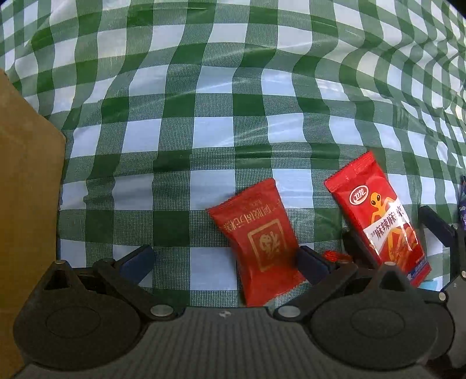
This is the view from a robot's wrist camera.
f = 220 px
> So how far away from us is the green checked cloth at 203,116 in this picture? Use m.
About 0.168 metres.
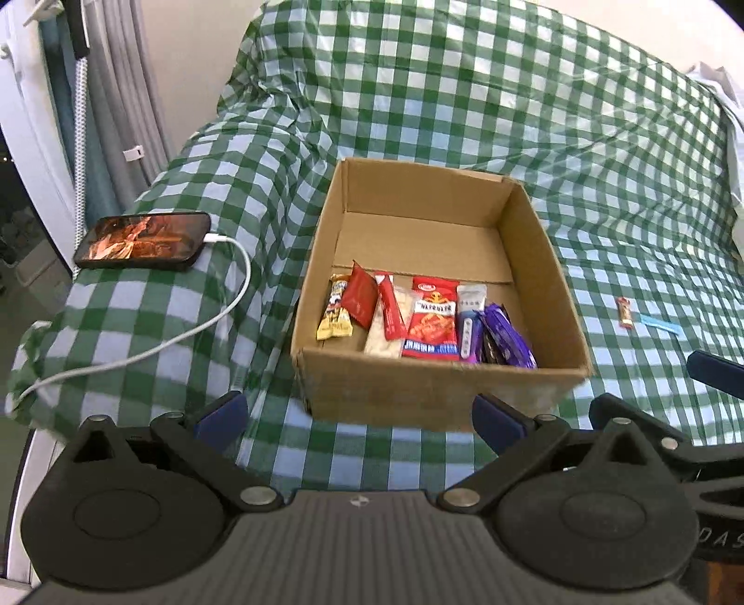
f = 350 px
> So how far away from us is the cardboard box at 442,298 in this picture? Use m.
About 0.433 metres.
